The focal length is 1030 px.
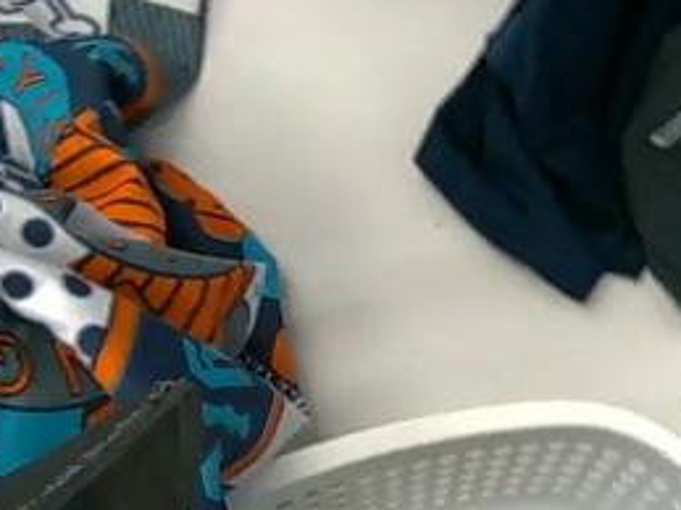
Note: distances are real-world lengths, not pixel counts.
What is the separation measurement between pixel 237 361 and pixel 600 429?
0.149m

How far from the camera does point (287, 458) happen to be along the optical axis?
0.403 meters

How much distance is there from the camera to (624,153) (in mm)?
505

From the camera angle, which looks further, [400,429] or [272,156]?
[272,156]

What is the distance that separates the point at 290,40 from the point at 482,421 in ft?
0.895

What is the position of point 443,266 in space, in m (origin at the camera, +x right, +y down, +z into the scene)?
(0.054, 0.006, 0.534)

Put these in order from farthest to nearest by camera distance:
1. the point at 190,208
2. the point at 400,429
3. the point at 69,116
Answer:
the point at 190,208, the point at 69,116, the point at 400,429

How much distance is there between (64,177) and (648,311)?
29.4 cm

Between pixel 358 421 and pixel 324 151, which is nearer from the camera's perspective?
pixel 358 421

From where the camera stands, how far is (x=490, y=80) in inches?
21.79

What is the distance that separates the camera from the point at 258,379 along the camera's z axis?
379 mm

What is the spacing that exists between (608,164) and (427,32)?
0.142 m

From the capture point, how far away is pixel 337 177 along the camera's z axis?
55.4 centimetres

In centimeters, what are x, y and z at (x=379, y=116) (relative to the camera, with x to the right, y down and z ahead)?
(2.3, -7.6, 57.0)

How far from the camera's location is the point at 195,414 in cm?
15.2

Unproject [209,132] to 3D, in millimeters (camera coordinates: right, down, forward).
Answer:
(-69, -65, 563)

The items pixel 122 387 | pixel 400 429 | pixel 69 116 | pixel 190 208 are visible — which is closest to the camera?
pixel 122 387

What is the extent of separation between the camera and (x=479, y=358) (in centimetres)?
51.4

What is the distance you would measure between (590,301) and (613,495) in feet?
0.374

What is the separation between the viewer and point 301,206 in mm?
546

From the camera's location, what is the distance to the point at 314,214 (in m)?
0.545

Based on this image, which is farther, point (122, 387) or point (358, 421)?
point (358, 421)

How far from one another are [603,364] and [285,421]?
199 millimetres
